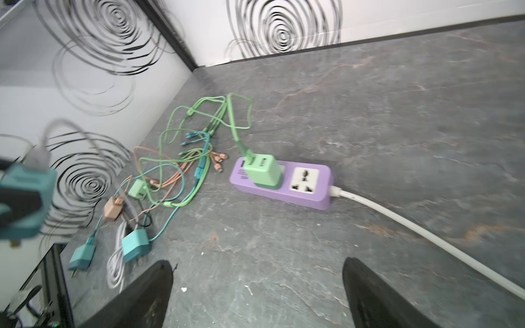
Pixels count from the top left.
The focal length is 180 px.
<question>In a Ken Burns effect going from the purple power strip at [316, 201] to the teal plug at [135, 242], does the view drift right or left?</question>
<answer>Left.</answer>
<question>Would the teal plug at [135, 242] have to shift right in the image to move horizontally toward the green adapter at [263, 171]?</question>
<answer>Yes.</answer>
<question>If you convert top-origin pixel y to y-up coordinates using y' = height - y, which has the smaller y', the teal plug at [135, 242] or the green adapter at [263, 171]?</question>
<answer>The teal plug.</answer>
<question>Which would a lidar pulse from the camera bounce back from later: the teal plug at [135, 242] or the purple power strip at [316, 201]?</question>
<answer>The teal plug.</answer>
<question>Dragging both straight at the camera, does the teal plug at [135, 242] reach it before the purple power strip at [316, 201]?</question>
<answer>No.</answer>
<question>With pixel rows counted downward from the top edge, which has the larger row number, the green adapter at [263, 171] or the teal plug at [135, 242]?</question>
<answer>The teal plug.</answer>
